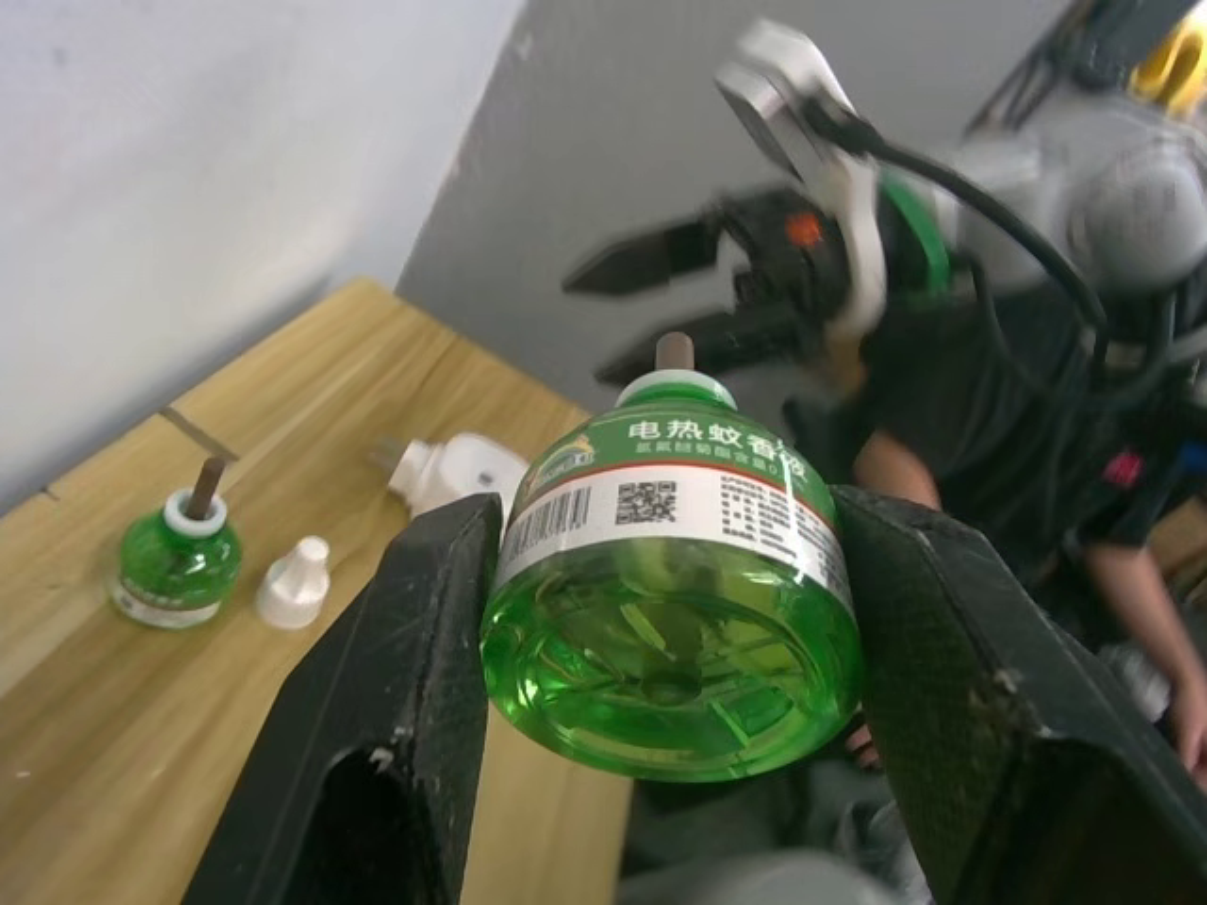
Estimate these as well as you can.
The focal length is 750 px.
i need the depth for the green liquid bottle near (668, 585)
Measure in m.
Approximately 0.074 m
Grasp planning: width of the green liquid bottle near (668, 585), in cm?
Approximately 4.8 cm
